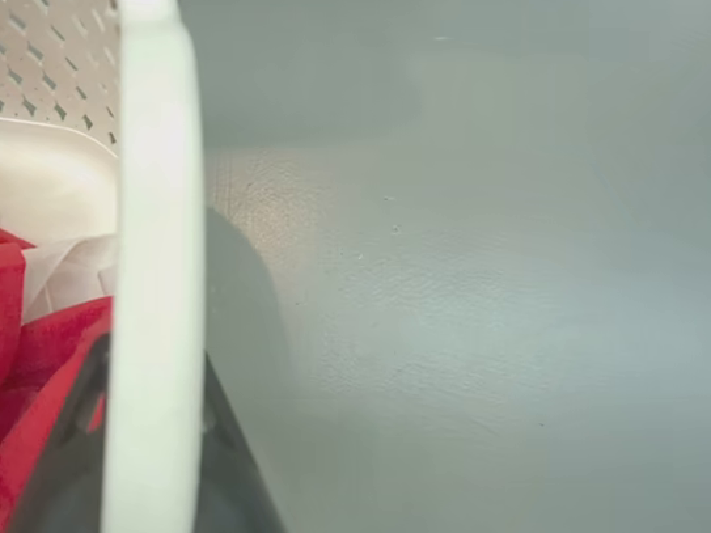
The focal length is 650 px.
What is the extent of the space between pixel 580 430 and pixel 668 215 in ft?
0.257

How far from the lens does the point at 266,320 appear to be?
23.7 centimetres

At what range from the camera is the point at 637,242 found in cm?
25.1

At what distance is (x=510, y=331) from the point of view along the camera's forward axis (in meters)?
0.243

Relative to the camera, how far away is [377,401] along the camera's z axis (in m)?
0.235

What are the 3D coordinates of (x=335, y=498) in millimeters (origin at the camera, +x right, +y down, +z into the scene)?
(-6, 81, 225)

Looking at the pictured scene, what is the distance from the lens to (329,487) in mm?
226

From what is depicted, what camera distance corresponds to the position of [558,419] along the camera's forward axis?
23.7cm

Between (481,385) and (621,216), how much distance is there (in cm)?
7.4

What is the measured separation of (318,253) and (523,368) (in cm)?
8.0

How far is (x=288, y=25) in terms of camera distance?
26.3 centimetres

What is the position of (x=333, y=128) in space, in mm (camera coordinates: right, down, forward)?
(-9, -52, 255)

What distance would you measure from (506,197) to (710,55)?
83 millimetres

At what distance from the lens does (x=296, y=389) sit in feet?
0.767

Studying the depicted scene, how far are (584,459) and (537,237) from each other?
0.076 metres

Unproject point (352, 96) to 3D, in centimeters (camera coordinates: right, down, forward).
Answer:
(-0.2, -6.4, 25.9)

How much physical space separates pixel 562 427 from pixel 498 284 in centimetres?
5.2

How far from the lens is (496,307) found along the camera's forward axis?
24.4 centimetres
